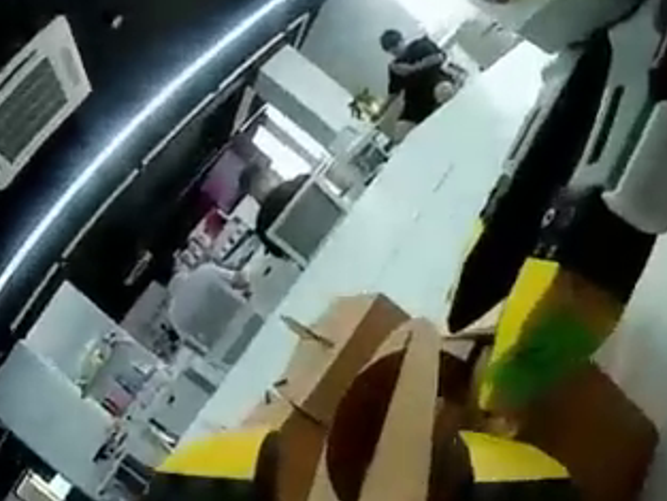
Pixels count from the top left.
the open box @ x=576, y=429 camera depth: 12.8 centimetres
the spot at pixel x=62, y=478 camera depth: 391.3 centimetres
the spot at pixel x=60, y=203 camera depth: 327.0 centimetres
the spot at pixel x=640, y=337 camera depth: 18.4 centimetres
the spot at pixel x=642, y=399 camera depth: 16.0 centimetres
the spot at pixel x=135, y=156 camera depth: 442.3 centimetres
